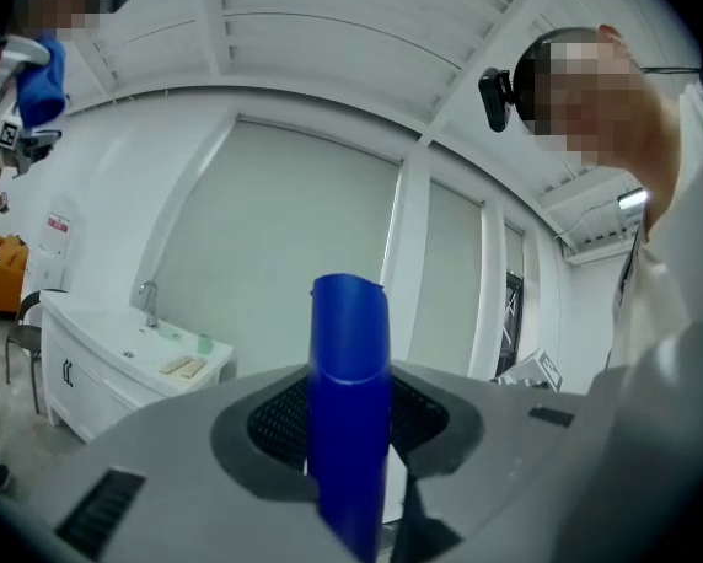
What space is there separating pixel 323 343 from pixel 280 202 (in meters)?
1.41

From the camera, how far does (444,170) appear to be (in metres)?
1.53

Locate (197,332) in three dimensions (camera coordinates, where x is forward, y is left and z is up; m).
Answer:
(0.988, 1.000, -0.346)

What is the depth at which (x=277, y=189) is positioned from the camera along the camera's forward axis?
1.26 metres

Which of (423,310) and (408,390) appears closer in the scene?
(408,390)

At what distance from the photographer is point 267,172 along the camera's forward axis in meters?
1.26

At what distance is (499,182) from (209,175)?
9.353 feet

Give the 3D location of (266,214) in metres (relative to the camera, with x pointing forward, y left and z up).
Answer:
(1.214, 0.613, 0.479)

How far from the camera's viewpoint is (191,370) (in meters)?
0.57

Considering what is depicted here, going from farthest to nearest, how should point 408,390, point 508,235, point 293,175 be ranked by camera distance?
point 508,235
point 293,175
point 408,390

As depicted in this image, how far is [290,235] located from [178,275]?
0.85 meters

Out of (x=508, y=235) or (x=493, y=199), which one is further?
(x=508, y=235)

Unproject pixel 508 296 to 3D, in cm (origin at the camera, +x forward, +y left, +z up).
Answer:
(185.7, -186.0, -20.2)

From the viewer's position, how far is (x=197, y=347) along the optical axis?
0.79m

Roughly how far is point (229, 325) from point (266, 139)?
1556 mm

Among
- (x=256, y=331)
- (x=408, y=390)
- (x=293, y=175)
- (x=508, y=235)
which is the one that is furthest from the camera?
(x=508, y=235)

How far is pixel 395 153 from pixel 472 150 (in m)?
0.75

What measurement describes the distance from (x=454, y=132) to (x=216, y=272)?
2295mm

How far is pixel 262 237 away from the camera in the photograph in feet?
3.89

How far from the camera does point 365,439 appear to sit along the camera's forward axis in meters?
0.08

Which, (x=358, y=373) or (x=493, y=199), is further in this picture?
(x=493, y=199)

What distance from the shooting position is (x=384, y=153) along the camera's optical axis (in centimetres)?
151.0

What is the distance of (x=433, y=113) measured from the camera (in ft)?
3.94
